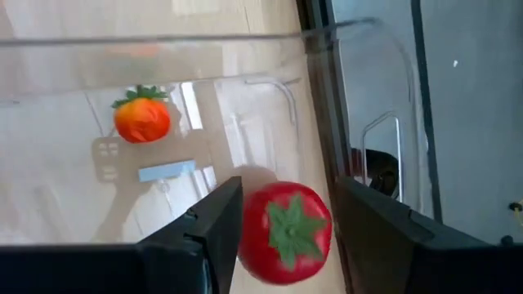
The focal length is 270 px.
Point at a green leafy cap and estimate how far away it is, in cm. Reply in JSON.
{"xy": [295, 227], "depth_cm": 16.7}
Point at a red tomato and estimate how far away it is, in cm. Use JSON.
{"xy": [283, 249], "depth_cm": 16.3}
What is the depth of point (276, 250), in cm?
16.3
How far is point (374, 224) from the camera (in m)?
0.072
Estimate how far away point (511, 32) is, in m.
1.383
